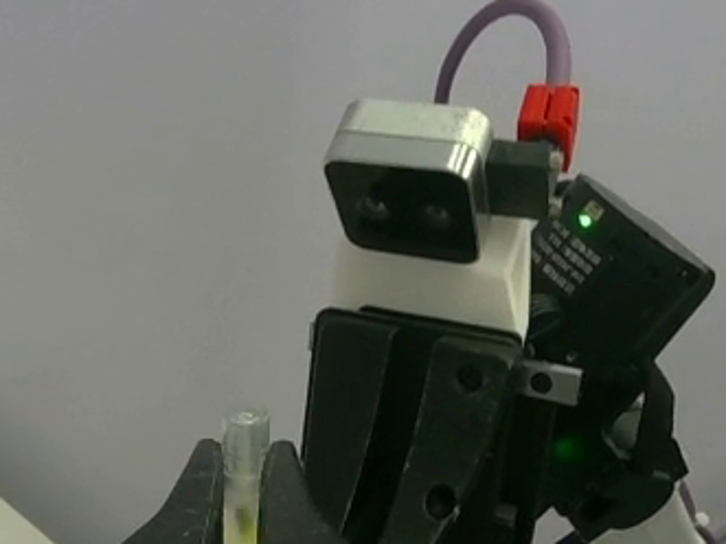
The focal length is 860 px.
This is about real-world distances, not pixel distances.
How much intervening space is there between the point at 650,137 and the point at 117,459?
562 mm

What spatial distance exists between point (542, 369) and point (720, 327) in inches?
23.06

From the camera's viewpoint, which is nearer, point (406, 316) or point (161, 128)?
point (406, 316)

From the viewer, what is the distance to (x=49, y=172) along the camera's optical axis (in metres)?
0.757

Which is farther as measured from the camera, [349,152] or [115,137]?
[115,137]

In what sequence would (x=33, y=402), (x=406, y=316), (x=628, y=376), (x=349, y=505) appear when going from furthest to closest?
(x=33, y=402) > (x=628, y=376) > (x=406, y=316) > (x=349, y=505)

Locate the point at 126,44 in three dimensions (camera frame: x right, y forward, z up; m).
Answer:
(-0.202, 0.733, 0.192)

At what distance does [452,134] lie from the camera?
0.227 metres

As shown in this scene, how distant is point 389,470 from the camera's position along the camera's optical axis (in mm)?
233

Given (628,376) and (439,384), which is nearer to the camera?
(439,384)

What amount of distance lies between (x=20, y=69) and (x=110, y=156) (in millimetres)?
107

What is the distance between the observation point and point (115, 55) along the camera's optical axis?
0.735m

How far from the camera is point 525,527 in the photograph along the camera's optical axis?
253 millimetres

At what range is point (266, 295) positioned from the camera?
775 millimetres

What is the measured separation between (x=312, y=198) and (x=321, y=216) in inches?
0.67

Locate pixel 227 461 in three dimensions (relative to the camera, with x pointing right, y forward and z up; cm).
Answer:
(-2.2, 13.2, -3.0)

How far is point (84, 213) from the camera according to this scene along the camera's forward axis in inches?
30.07

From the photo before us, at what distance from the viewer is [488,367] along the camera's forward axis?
0.225 m

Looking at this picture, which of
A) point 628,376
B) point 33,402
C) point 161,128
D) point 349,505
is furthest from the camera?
point 33,402

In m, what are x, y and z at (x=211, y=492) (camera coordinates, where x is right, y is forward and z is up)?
(-0.021, 0.117, -0.031)

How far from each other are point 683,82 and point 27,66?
0.546 m

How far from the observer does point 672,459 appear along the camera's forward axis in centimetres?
35.4
